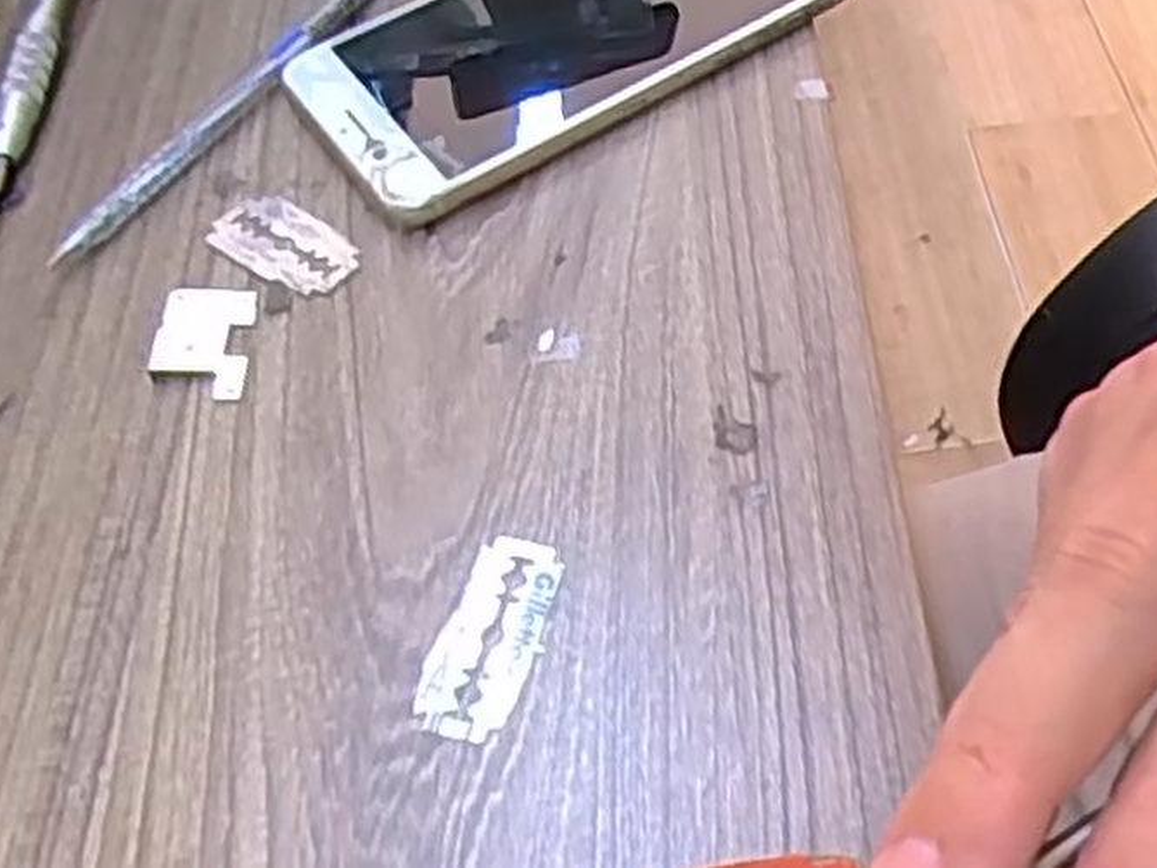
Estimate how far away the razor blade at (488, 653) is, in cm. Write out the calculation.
Edge pixels: (539, 543), (443, 738)
True size: about 4.4 cm
Size in pixels = sqrt((539 - 443)^2 + (738 - 543)^2) = 217 px
Focal length: about 1280 px
Depth = focal length * true size / size in pixels = 1280 * 4.4 / 217 = 26.0 cm
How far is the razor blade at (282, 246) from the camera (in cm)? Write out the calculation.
Edge pixels: (227, 210), (343, 281)
True size: about 3.5 cm
Size in pixels = sqrt((343 - 227)^2 + (281 - 210)^2) = 136 px
Depth = focal length * true size / size in pixels = 1280 * 3.5 / 136 = 32.9 cm
